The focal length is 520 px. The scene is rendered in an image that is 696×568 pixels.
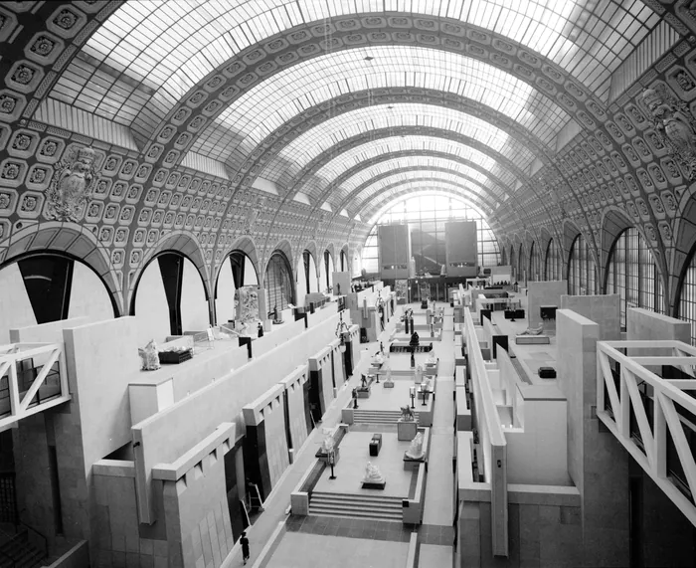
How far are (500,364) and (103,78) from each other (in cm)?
1924

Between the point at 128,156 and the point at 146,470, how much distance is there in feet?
49.9

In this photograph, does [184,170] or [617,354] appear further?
[184,170]

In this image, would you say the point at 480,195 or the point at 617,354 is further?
the point at 480,195

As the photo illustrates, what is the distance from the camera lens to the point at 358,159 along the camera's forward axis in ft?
169

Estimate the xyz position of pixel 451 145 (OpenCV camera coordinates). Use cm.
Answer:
(996, -1325, 4994)

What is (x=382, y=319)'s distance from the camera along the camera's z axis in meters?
55.0

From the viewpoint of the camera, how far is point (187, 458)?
46.1 ft

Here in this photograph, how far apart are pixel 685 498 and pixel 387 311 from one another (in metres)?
52.0

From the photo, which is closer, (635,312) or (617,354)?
(617,354)

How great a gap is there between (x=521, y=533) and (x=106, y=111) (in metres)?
21.4

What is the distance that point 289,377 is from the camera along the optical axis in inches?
898

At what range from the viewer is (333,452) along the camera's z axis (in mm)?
20047

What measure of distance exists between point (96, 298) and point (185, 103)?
1009 centimetres

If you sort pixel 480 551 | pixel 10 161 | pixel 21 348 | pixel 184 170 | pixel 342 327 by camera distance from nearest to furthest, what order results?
1. pixel 480 551
2. pixel 21 348
3. pixel 10 161
4. pixel 184 170
5. pixel 342 327

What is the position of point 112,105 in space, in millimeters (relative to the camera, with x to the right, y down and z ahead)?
(-9790, -7410, 21688)

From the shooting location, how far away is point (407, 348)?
42.5 meters

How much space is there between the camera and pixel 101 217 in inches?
946

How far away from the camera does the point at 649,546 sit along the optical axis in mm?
11812

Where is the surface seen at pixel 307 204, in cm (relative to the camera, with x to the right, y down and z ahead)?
(-384, -758, 4966)

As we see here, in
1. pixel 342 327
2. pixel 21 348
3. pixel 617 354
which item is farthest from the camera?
pixel 342 327

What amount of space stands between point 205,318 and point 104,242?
38.3 feet

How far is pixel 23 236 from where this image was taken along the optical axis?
19844mm
